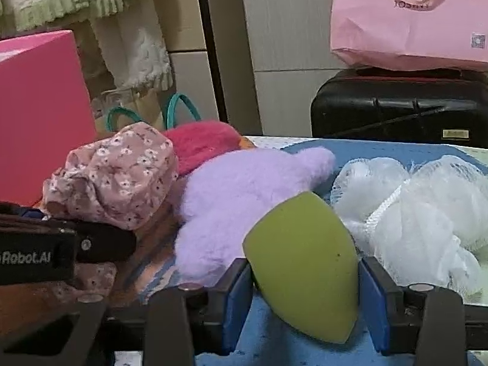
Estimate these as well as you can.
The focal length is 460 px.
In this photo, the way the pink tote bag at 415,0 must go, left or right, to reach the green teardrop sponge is left.
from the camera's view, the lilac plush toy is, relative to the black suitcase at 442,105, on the left.
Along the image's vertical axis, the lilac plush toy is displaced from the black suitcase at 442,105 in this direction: down.
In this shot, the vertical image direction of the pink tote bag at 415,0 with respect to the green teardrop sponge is up.
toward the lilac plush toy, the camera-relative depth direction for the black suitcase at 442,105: closer
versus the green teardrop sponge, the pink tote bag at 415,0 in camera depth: farther
